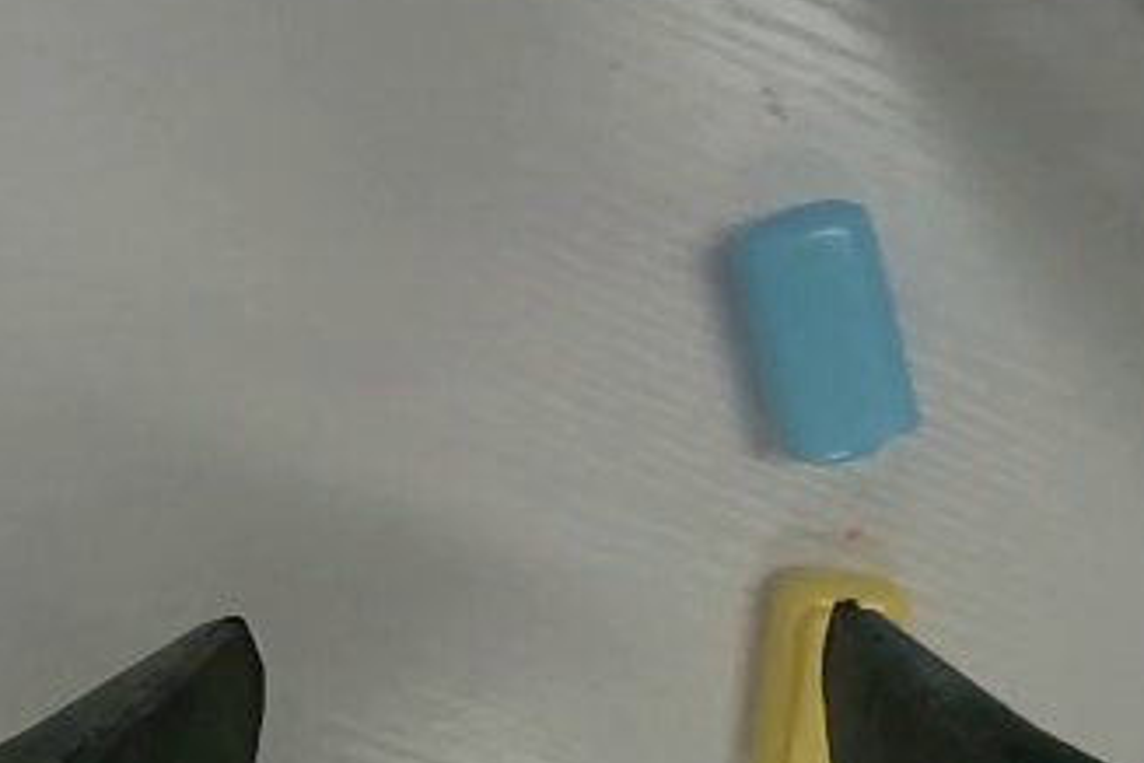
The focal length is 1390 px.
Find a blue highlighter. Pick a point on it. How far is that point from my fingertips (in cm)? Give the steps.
Where the fingertips would meet: at (539, 640), depth ≈ 14.9 cm
Blue highlighter: at (816, 313), depth ≈ 22.5 cm
Ahead = object depth - fingertip depth = 22.5 - 14.9 = 7.6 cm
Right of the fingertips ≈ 4.2 cm
Down from the fingertips ≈ -4.3 cm
Straight-line distance = √(ahead² + right² + down²) = √(7.6² + 4.2² + (-4.3)²) = 9.7 cm
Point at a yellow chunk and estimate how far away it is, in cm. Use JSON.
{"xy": [802, 593], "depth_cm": 24.2}
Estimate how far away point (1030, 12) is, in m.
0.232
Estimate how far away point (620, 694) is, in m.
0.251
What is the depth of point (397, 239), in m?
0.236
